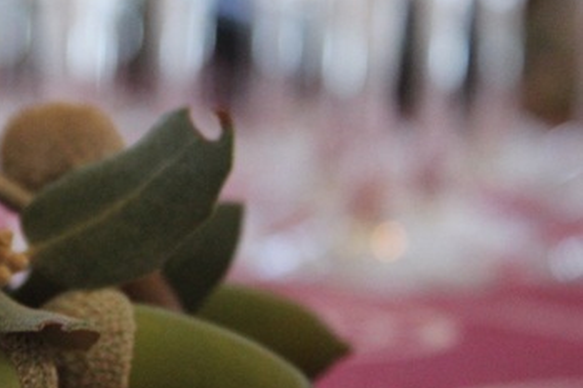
Q1. distance camera the leaf with hole at (129, 205)
A1. 29.5 cm

Q2. I want to know how far the spot at (230, 377) is from the camera.
A2. 30.2 cm

Q3. Can you tell if the spot at (84, 250) is more than 40 cm away from the camera? Write 1 for yes and 0 for no.
A3. 0

Q4. Tell me how far into the scene the spot at (60, 297) sits, measured from the camera.
A4. 29.9 cm

Q5. distance camera the spot at (200, 198)
A5. 29.0 cm

